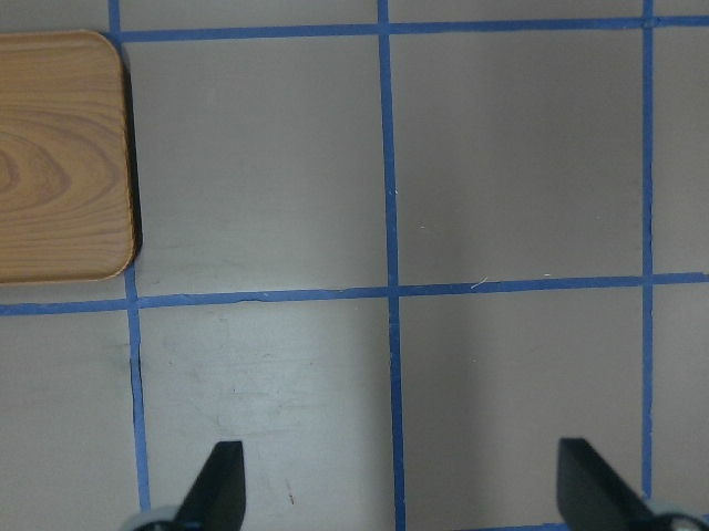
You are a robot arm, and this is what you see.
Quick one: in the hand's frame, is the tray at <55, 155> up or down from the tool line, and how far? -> 12.6 cm up
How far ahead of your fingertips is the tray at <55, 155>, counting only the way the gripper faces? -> 31.6 cm
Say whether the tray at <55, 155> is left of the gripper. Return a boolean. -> true
